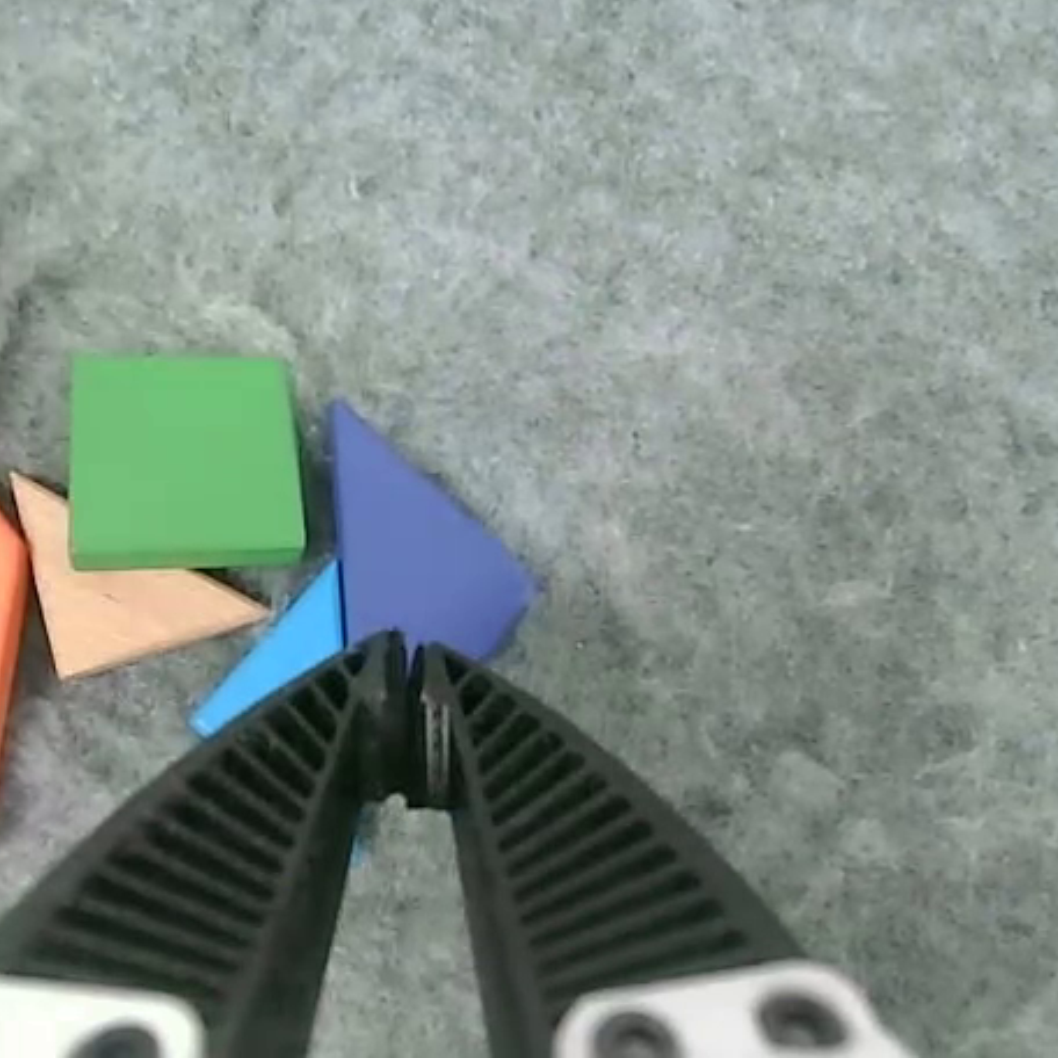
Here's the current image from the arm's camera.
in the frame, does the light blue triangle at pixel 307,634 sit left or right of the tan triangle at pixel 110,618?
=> right
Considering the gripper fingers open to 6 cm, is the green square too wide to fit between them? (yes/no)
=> No.
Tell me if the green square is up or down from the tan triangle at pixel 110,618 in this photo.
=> up
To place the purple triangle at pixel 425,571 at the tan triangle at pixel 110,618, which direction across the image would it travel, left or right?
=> left
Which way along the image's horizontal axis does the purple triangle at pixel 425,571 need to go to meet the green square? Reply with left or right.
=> left
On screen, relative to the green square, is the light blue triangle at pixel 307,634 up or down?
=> down
